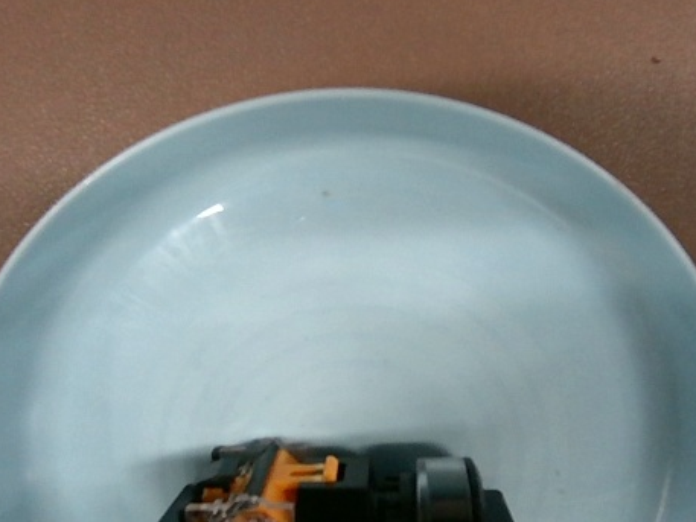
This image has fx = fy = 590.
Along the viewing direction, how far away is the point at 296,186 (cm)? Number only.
13.6

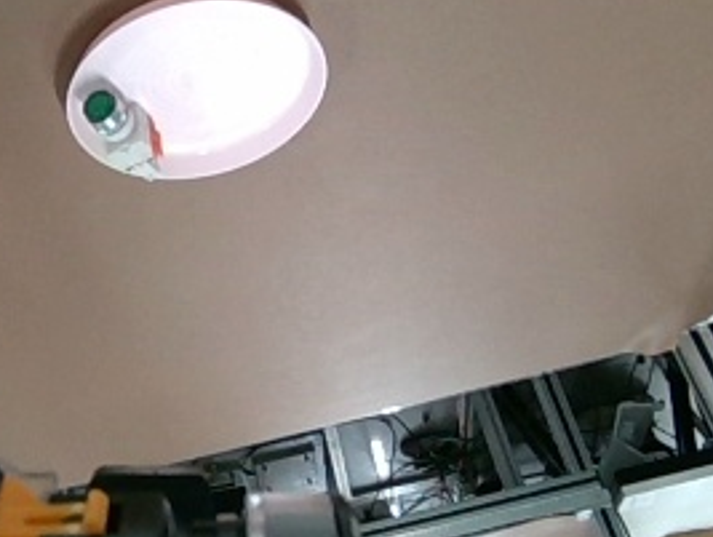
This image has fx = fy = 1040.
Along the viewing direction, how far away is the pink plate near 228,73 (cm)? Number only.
70.9

